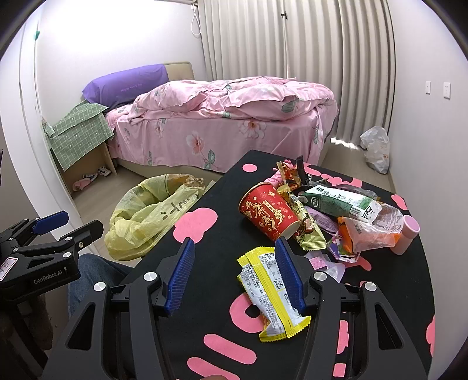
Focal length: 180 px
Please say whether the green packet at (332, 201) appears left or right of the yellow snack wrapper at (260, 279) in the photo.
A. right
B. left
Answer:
A
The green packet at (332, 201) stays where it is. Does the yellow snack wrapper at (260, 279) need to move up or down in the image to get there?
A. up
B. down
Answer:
A
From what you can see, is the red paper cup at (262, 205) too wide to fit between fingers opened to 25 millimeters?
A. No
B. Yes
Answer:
B
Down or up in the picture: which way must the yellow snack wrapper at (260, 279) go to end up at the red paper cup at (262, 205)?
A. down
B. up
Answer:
B
